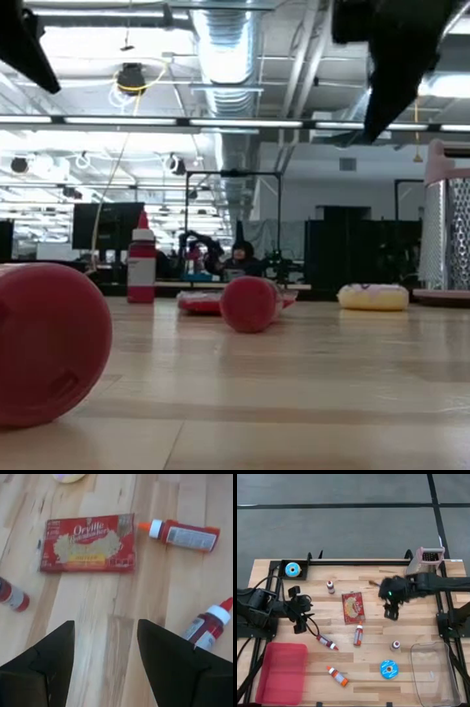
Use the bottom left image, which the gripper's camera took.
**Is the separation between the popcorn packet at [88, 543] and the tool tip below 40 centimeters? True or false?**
true

